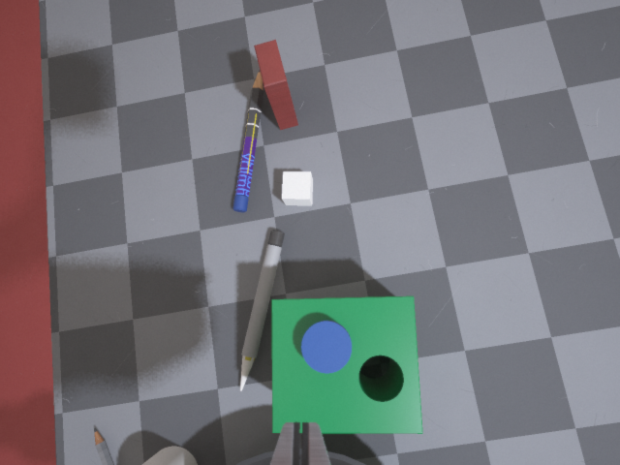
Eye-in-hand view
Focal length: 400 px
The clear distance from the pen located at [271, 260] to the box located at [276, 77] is 8.2 cm.
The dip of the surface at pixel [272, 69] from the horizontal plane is 0°.
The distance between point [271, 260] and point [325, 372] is 10.7 cm.
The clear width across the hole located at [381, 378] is 2.4 cm.
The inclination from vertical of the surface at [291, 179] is 90°.
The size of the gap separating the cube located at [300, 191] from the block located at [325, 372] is 7.2 cm.
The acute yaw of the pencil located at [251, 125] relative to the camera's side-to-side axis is 83°.
